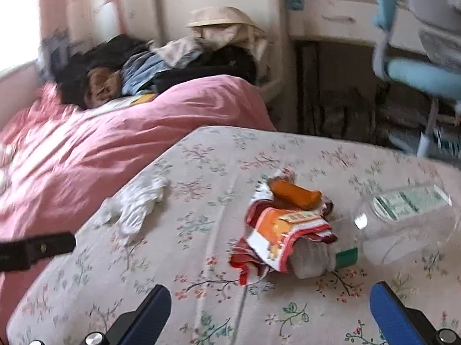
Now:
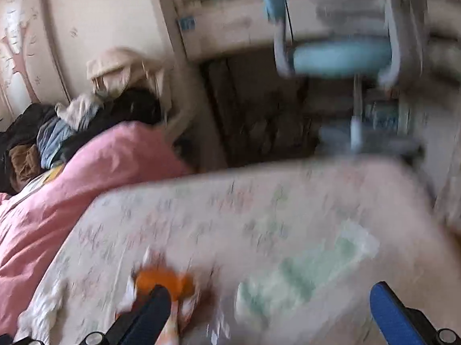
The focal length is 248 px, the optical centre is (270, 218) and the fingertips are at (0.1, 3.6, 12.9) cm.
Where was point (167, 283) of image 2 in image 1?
[298, 194]
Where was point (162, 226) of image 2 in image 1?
[277, 161]
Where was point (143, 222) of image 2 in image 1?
[258, 154]
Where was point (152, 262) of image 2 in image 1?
[286, 177]
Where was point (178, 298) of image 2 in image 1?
[308, 206]
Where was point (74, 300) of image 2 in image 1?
[177, 198]
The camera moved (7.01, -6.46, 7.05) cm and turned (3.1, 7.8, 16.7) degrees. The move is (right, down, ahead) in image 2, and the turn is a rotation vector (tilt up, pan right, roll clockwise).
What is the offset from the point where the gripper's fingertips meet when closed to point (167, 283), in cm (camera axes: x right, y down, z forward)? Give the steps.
In image 1: (298, 194)
Lens distortion: too large to triangulate
Depth ~ 17.4 cm
Right of the camera ~ -7.9 cm
Down from the camera ~ 5.0 cm
From the fingertips = (right, down, depth) - fingertips = (-7.9, 5.0, 17.4) - (0.1, 3.6, 12.9) = (-8.0, 1.4, 4.5) cm
Would the fingertips close on that exact spot? no
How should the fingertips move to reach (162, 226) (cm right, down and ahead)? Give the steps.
In image 1: (277, 161)
Lens distortion: too large to triangulate
Depth ~ 27.1 cm
Right of the camera ~ -12.6 cm
Down from the camera ~ 1.0 cm
From the fingertips = (right, down, depth) - fingertips = (-12.6, 1.0, 27.1) - (0.1, 3.6, 12.9) = (-12.7, -2.6, 14.2) cm
Would the fingertips close on that exact spot? no
